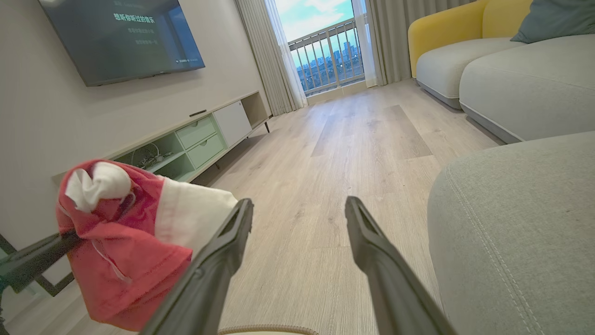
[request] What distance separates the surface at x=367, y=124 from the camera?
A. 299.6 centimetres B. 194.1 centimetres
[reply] B
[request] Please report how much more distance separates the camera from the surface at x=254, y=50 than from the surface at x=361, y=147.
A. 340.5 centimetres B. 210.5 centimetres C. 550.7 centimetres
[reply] B
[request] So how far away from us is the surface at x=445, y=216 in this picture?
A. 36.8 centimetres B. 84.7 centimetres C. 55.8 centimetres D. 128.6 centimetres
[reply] A
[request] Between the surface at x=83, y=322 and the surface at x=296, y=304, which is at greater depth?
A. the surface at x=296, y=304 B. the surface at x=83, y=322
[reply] B
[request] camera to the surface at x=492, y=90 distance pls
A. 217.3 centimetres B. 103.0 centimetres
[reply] B
